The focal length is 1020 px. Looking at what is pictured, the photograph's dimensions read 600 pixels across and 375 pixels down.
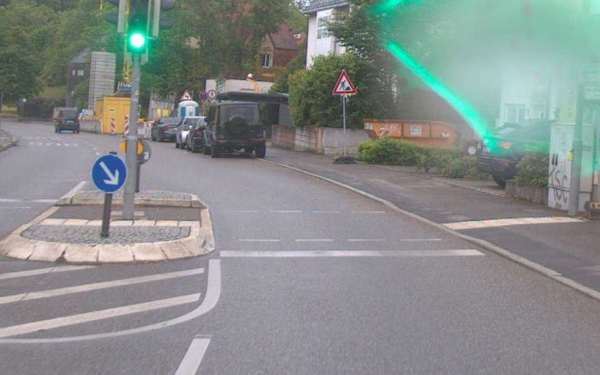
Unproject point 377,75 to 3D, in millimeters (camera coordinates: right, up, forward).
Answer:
(3221, 4468, 42138)

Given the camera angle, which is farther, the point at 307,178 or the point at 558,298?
the point at 307,178

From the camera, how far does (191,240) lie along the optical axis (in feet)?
38.9

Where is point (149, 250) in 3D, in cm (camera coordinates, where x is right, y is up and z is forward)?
(-160, -64, 1124)

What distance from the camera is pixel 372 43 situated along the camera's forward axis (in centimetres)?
4221

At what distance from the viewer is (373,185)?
77.3 ft

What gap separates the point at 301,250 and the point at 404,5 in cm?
3116

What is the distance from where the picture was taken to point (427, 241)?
518 inches

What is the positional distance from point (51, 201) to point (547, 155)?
30.2 ft

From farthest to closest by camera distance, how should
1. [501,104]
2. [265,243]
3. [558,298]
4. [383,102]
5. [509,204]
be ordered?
[383,102] > [501,104] > [509,204] > [265,243] > [558,298]

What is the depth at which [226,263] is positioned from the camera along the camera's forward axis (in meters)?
11.0

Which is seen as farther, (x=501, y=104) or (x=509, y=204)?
(x=501, y=104)

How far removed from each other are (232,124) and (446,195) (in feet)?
58.5

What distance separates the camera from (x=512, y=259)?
11509 mm

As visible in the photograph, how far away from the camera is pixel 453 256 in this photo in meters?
11.8

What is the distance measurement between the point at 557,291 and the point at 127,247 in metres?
4.64

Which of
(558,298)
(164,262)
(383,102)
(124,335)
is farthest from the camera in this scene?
(383,102)

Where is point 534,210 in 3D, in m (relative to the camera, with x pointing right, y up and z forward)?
(3.97, -0.39, 16.99)

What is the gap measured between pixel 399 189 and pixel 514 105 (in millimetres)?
17340

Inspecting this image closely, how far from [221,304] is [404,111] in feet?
119

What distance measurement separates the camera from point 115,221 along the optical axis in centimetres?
1481

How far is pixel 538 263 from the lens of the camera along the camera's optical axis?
10801mm

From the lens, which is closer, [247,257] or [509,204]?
[247,257]
